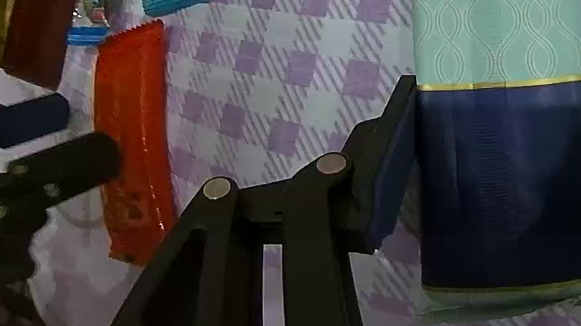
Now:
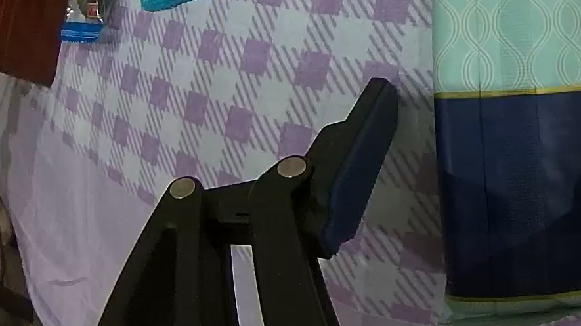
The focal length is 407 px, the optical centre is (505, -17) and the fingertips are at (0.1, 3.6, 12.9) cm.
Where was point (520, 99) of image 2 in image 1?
[490, 92]
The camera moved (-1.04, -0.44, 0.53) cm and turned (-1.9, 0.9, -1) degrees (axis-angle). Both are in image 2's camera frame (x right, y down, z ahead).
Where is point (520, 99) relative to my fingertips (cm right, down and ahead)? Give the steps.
In image 1: (490, 92)
Lens distortion: small
Corrected for the turn = (490, 92) rotated by (1.9, -0.9, 1) degrees = (482, 77)
Disparity in x = 482 - 520 = -38 px
Pixels from centre = 482 - 505 = -23 px
Depth = (focal length · move right - pixels from centre · move ahead) / disparity = (407 · (-1.04) - (-23) · 0.53) / (-38) = (-423.28 - (-12.19)) / (-38) = -411.09 / (-38) = 10.8 cm
Right of the camera = (x - centre x) · depth / focal length = (520 - 505) · 10.8 / 407 = 0.4 cm
Down from the camera = (y - centre y) · depth / focal length = (99 - (-17)) · 10.8 / 407 = 3.1 cm
Offset = (right, down, depth) - fingertips = (0.4, 3.1, 10.8) - (0.1, 3.6, 12.9) = (0.3, -0.5, -2.1) cm
Between the fingers? maybe
